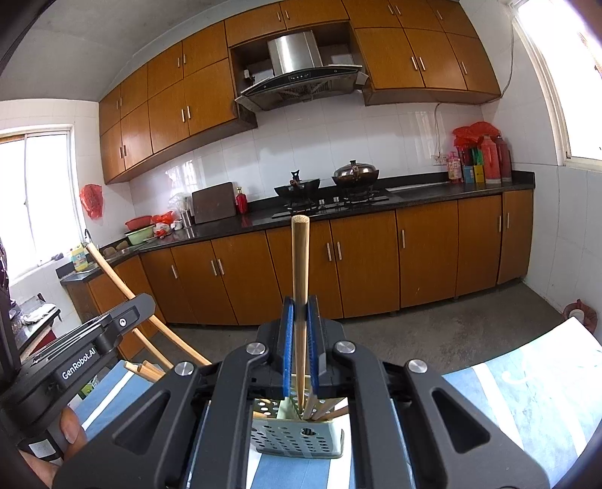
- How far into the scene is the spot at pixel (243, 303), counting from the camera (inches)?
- 61.3 in
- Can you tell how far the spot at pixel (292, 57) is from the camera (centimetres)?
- 124.1 cm
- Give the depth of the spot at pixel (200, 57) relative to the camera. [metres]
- 1.243 m
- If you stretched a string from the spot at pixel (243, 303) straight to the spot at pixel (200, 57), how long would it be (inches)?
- 76.4 in
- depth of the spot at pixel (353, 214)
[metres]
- 1.270 m
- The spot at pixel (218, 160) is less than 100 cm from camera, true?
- no
